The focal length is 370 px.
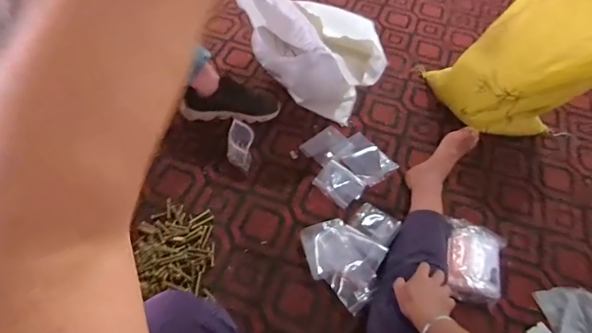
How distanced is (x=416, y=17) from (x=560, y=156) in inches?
25.46

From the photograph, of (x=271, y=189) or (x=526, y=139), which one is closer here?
(x=271, y=189)

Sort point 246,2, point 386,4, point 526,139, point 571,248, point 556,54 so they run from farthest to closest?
point 386,4, point 526,139, point 571,248, point 556,54, point 246,2

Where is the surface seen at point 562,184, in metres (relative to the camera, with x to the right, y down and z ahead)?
(0.683, 0.046, 0.957)

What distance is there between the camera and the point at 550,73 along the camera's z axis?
805 mm

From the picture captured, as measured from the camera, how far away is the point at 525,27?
77.2 centimetres

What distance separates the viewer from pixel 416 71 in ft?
3.792

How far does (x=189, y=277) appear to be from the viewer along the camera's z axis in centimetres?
73.8

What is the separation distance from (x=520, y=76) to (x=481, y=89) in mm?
84

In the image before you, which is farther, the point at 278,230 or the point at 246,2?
the point at 278,230

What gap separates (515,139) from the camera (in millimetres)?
1010

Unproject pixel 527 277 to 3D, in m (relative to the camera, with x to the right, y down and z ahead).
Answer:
(0.512, 0.245, 0.825)

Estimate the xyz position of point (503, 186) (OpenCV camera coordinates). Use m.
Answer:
(0.518, 0.049, 0.931)

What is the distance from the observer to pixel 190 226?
2.631 feet

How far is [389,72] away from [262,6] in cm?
57.8

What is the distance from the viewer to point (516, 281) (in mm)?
820

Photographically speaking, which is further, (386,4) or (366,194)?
(386,4)

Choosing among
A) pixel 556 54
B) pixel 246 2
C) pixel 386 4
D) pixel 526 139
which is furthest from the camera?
pixel 386 4

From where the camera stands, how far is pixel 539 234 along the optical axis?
0.865 meters

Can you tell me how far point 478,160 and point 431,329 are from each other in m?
0.559

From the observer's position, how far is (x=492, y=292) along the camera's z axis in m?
0.737

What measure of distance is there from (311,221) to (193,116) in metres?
0.411

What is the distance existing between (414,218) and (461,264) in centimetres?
13.0
